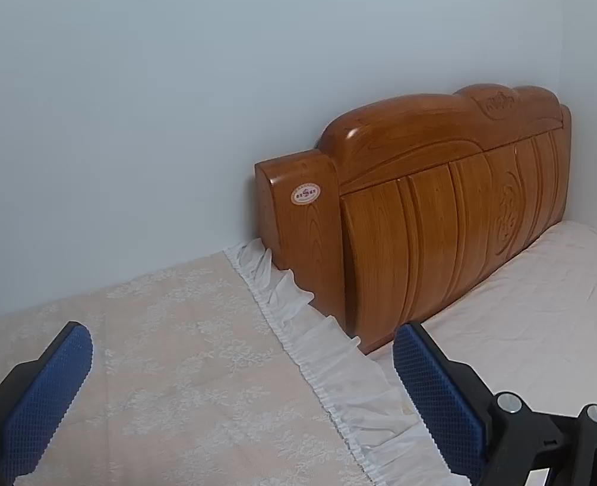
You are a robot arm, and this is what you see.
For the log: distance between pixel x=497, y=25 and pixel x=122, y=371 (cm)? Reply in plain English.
The segment joining pixel x=497, y=25 and pixel x=122, y=371 has a length of 128.4 centimetres.

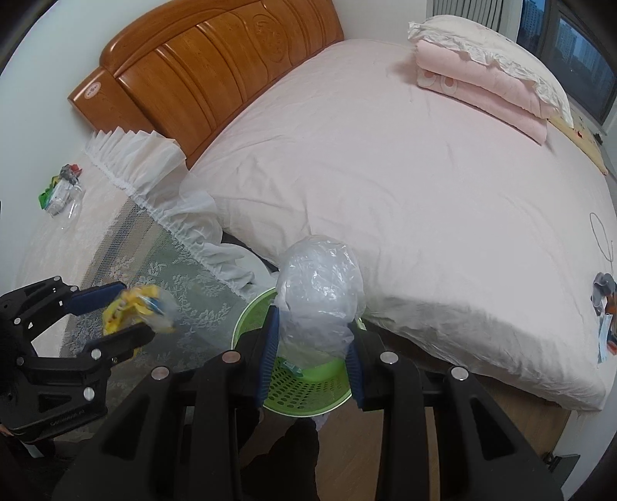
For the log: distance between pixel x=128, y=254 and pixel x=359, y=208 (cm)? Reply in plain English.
The segment joining pixel x=128, y=254 and pixel x=359, y=208 has a length of 47.6 centimetres.

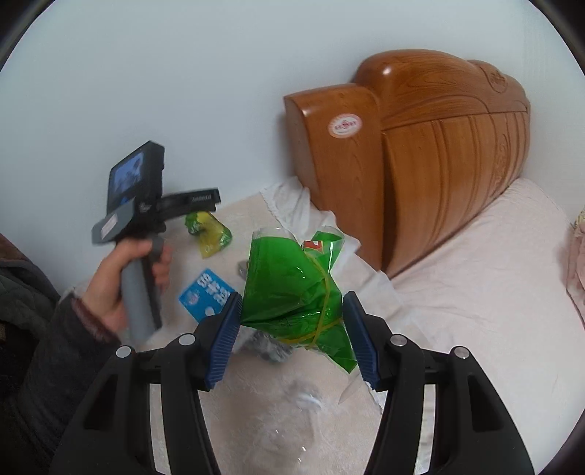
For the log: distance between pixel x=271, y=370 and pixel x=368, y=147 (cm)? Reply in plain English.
The segment joining pixel x=271, y=370 and pixel x=368, y=147 has a length of 37.3 centimetres.

